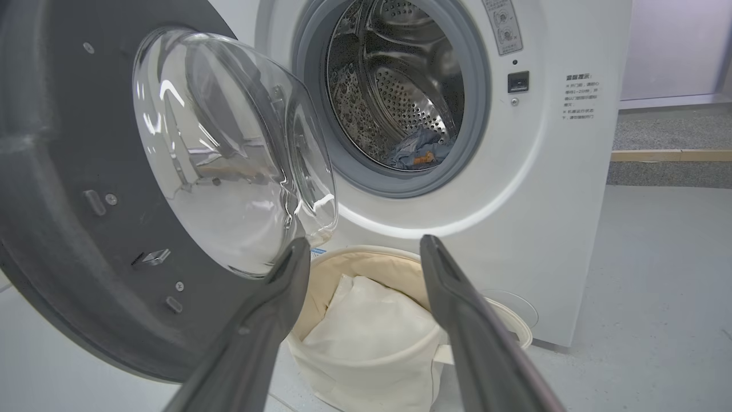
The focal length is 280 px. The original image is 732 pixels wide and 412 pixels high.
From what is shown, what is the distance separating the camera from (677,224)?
694mm

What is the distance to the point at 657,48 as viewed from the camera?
875 mm

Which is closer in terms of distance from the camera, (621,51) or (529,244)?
(621,51)

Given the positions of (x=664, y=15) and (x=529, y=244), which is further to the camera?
(x=664, y=15)

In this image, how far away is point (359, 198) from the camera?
594 millimetres

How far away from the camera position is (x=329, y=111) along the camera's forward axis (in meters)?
0.555

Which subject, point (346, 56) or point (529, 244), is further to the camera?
point (346, 56)

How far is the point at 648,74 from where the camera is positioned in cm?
92.4

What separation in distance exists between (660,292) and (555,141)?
526 mm

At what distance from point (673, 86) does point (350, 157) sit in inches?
46.53

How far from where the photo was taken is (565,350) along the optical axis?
515mm

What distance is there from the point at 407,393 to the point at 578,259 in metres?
0.306

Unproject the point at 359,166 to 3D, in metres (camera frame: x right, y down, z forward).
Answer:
(-0.008, -0.080, 0.577)

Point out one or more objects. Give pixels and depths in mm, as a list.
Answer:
- clothes (417, 151): 587 mm

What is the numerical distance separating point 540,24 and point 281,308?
0.358 m

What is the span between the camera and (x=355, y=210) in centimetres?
61.4

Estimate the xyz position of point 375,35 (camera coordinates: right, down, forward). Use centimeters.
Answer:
(3.1, -44.4, 73.2)

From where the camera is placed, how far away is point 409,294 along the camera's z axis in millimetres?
597
